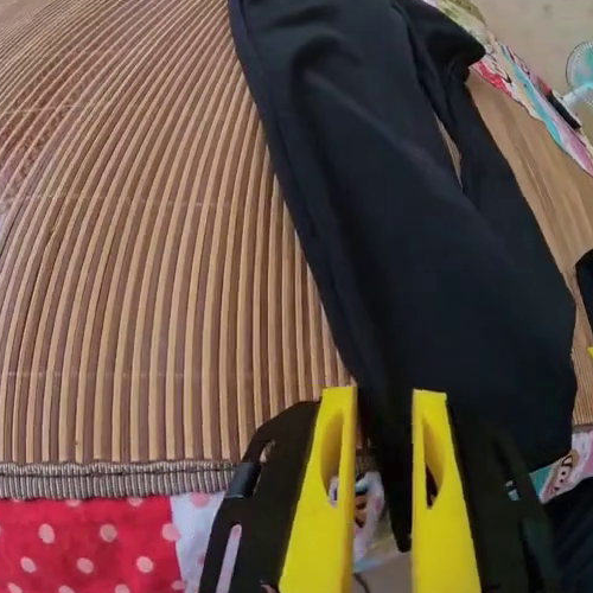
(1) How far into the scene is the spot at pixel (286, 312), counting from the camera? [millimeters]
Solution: about 206 mm
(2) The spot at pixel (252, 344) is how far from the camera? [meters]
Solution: about 0.188 m
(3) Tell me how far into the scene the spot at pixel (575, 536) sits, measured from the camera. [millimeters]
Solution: about 304 mm
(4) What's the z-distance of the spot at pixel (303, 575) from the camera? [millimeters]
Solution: about 53 mm
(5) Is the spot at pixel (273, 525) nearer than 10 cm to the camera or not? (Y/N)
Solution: Y
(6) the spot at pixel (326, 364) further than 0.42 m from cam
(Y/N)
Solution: N
